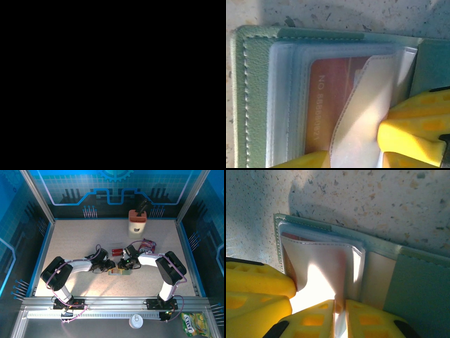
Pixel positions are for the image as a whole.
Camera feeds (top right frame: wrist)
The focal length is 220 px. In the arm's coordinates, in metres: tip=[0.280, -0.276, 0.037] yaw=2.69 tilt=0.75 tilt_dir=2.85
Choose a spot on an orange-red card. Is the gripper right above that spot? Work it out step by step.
Orange-red card: pixel (330, 93)
Where the gripper would land: (336, 148)
Error right in the image ≈ -0.003 m
Error up in the image ≈ 0.029 m
Image right, in the arm's axes = (cos(yaw), sin(yaw)) = (cos(2.69), sin(2.69)) = (-0.900, 0.436)
Image up, in the arm's axes = (-sin(yaw), cos(yaw)) = (-0.436, -0.900)
Move = error right × image right + error up × image up = -0.003 × (-0.900, 0.436) + 0.029 × (-0.436, -0.900) = (-0.010, -0.027) m
New position = tip + move = (0.280, -0.276) + (-0.010, -0.027) = (0.270, -0.303) m
Length of the move = √((-0.010)² + (-0.027)²) = 0.029 m
Lined up (within 0.02 m)? 0.029 ≥ 0.02, so no
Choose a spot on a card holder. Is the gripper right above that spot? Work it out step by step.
Card holder: pixel (256, 93)
Where the gripper would land: (336, 148)
Error right in the image ≈ -0.030 m
Error up in the image ≈ 0.036 m
Image right, in the arm's axes = (cos(yaw), sin(yaw)) = (cos(2.69), sin(2.69)) = (-0.900, 0.436)
Image up, in the arm's axes = (-sin(yaw), cos(yaw)) = (-0.436, -0.900)
Move = error right × image right + error up × image up = -0.030 × (-0.900, 0.436) + 0.036 × (-0.436, -0.900) = (0.011, -0.045) m
New position = tip + move = (0.280, -0.276) + (0.011, -0.045) = (0.291, -0.321) m
Length of the move = √(0.011² + (-0.045)²) = 0.046 m
Lined up (within 0.02 m)? 0.046 ≥ 0.02, so no
